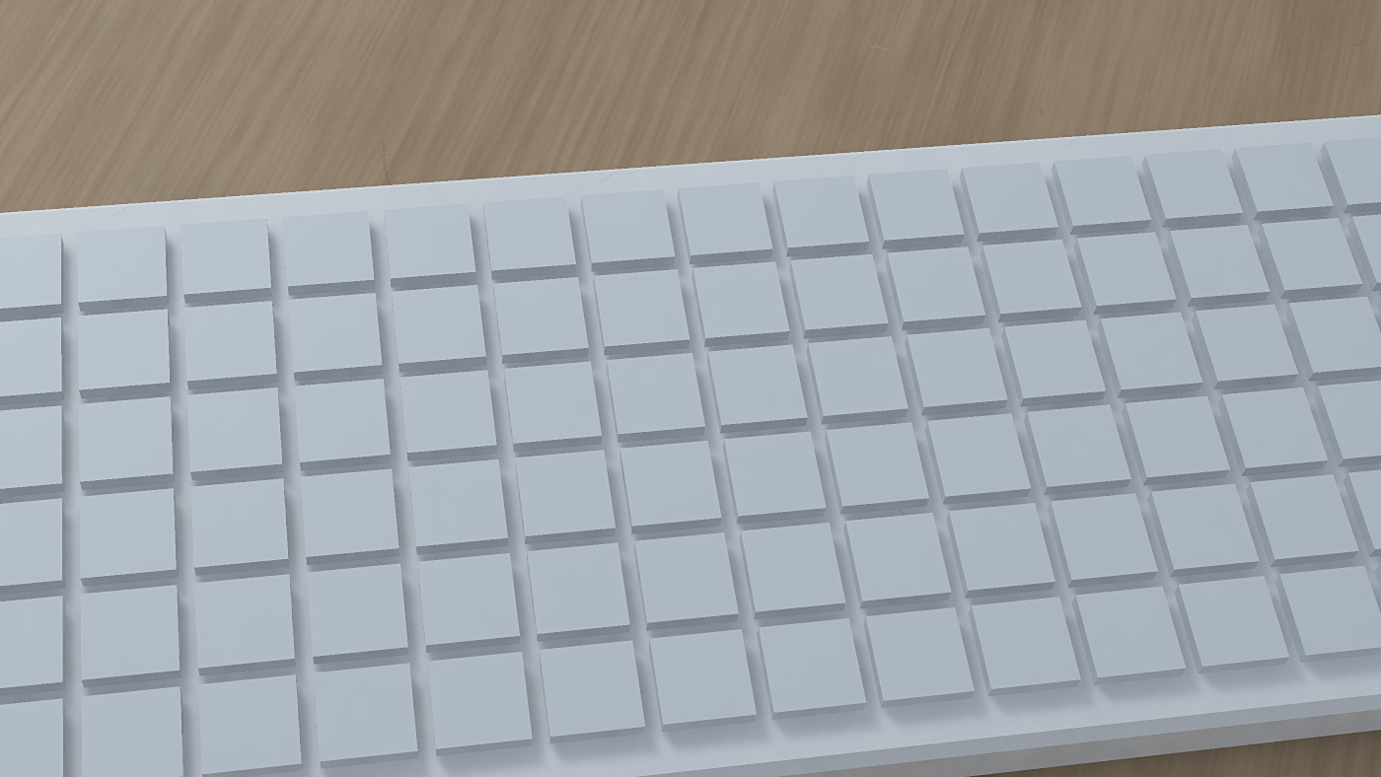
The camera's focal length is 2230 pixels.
| camera range to the point at (93, 108) | 455 millimeters |
| the point at (232, 332) / the keyboard near (702, 465) distance | 90 millimeters |
| depth of the keyboard near (702, 465) | 402 millimeters |
| camera depth of the point at (1157, 697) | 388 millimeters |
| distance camera to the point at (605, 169) | 457 millimeters |
| real distance the point at (470, 595) to the point at (605, 169) | 110 millimeters |
| camera depth of the point at (470, 595) | 385 millimeters |
| more distant: the point at (158, 744) or the point at (1116, 191) | The point at (1116, 191) |
